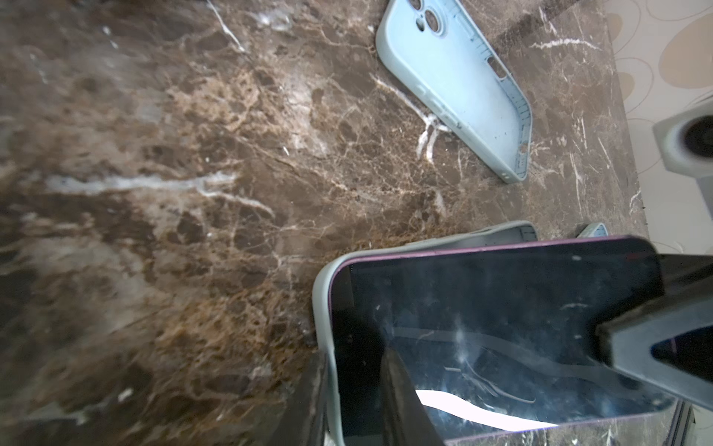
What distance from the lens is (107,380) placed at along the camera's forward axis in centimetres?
7.0

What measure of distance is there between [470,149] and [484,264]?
9.9 cm

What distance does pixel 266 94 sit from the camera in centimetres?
10.3

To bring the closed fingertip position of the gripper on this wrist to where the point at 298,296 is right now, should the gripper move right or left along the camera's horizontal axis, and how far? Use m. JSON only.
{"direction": "left", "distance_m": 0.022}

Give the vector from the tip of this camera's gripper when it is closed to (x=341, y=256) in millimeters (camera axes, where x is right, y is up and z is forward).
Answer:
(-5, 37, 18)

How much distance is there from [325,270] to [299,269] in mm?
11

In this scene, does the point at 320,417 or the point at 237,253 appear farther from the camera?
the point at 237,253

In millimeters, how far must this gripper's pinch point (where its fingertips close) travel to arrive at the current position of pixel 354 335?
11

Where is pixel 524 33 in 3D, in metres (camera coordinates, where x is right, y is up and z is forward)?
(0.170, 0.176, 0.248)

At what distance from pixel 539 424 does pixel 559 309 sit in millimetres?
46

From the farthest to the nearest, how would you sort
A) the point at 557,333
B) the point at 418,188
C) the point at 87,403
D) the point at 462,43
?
the point at 462,43
the point at 418,188
the point at 557,333
the point at 87,403

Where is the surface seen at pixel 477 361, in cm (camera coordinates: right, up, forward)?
(5.1, -5.3, 10.2)

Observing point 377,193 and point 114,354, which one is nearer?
point 114,354

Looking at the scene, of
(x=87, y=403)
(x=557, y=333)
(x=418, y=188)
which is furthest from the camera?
(x=418, y=188)

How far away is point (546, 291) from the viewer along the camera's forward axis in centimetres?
10.7

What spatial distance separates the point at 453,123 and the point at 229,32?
0.13m

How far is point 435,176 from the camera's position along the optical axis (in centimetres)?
15.3

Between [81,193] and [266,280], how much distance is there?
58 millimetres

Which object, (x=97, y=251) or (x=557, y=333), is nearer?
(x=97, y=251)

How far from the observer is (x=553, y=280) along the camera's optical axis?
0.354 ft

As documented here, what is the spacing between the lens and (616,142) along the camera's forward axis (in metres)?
0.38

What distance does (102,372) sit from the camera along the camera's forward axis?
7.0cm

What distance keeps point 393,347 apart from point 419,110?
0.12m

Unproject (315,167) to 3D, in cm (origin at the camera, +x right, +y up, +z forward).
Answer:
(-1.7, 2.3, 11.1)

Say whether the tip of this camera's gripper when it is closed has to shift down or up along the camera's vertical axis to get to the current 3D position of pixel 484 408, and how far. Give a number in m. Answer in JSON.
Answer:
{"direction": "down", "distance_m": 0.020}

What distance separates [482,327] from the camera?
103 millimetres

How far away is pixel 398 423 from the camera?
62mm
